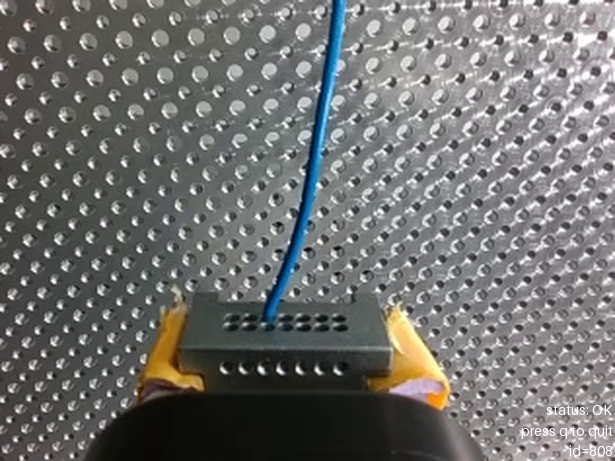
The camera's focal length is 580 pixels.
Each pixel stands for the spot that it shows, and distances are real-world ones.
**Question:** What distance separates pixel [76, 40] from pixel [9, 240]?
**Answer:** 0.139m.

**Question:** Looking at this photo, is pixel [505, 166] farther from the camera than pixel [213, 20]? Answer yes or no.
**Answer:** Yes.

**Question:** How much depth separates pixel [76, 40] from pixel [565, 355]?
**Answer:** 0.123m.

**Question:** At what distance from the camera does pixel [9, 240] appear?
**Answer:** 0.372m.

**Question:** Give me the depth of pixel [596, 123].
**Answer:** 0.370m.

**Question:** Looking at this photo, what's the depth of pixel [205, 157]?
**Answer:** 0.359m.

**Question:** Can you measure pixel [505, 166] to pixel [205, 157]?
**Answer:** 0.188m.

